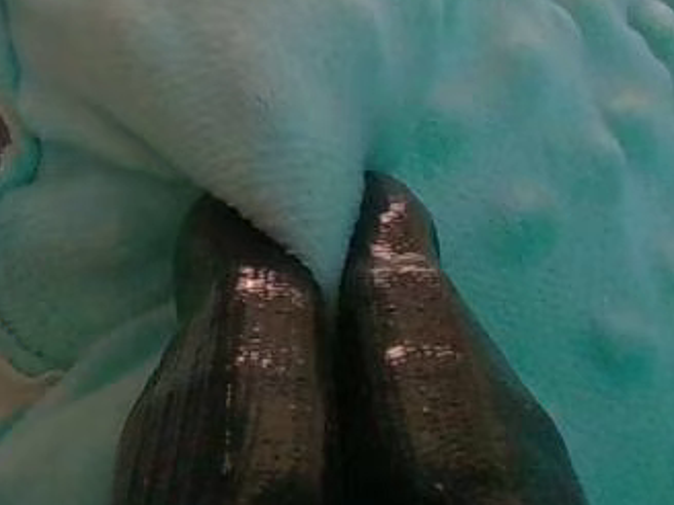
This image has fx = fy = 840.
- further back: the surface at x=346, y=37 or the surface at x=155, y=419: the surface at x=346, y=37
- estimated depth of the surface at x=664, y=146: 13.5 centimetres
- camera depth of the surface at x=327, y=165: 8.3 centimetres
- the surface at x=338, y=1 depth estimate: 9.7 centimetres
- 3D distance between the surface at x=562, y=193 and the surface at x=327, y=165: 4.8 centimetres
